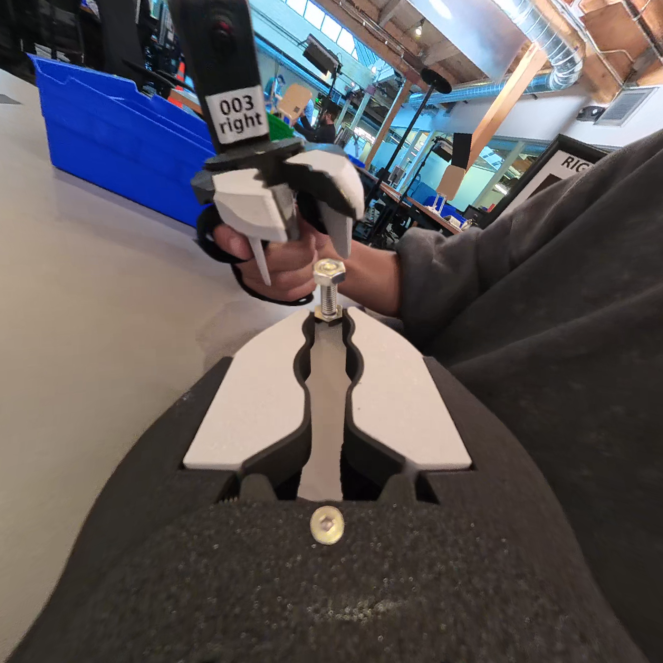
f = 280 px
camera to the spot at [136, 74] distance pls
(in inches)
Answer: Approx. 60.6in.
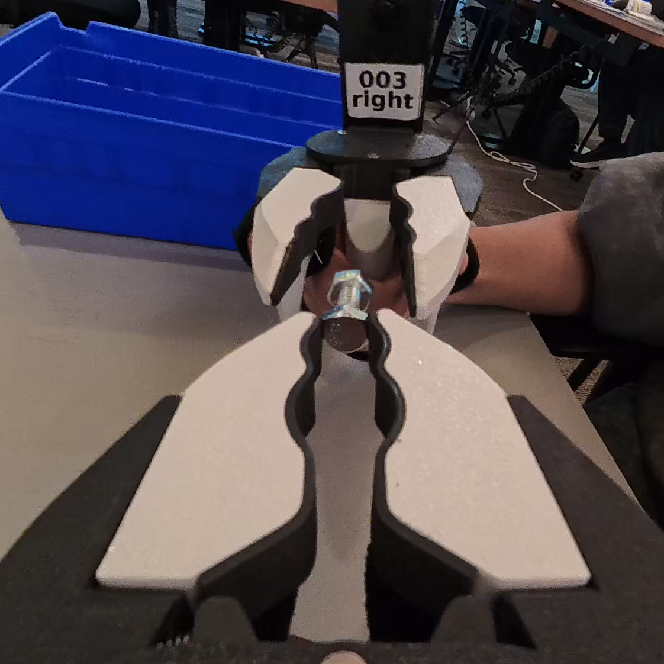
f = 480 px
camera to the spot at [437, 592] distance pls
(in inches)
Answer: Approx. 2.6in.
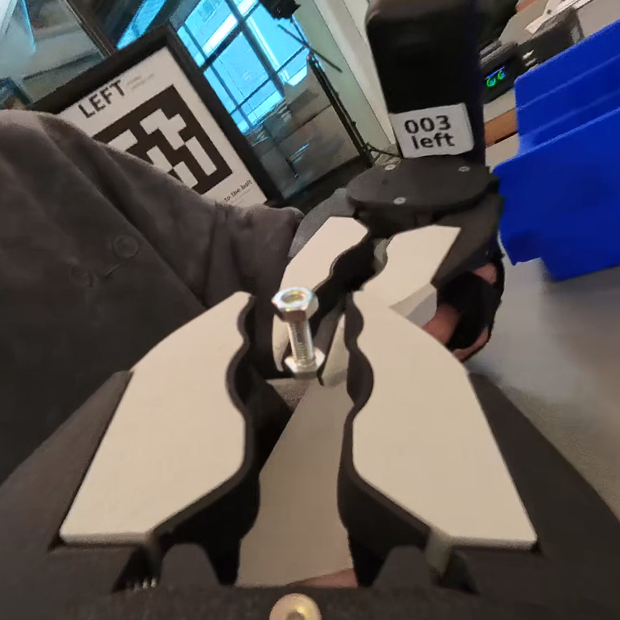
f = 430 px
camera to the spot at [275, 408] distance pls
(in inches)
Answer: Approx. 17.2in.
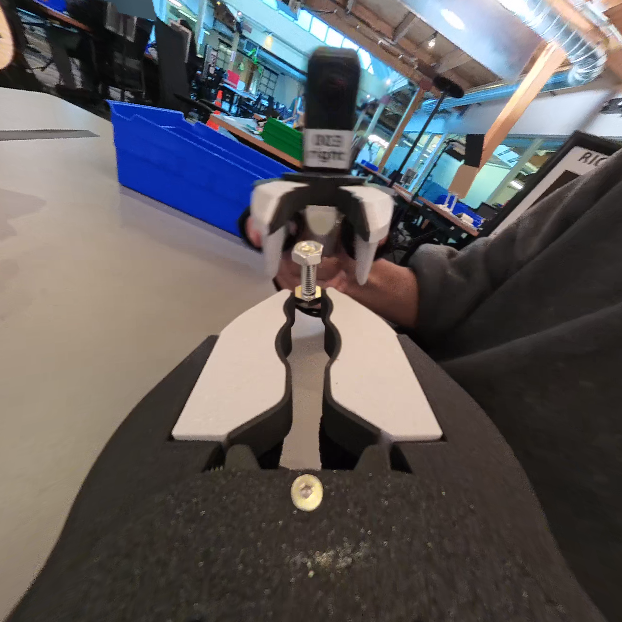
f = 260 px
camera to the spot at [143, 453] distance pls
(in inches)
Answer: Approx. 2.3in.
